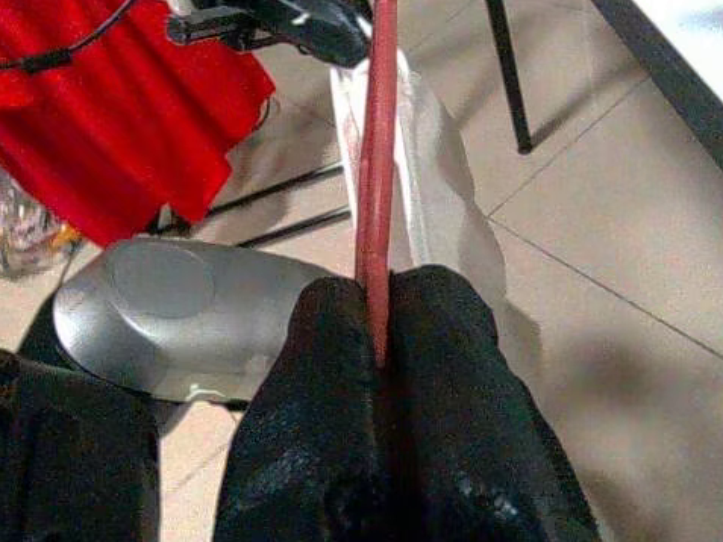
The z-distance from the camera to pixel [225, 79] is 1049 mm.
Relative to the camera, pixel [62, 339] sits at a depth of 303 mm.
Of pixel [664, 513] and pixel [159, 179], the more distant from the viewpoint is pixel [159, 179].
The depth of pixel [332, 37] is 291 mm.
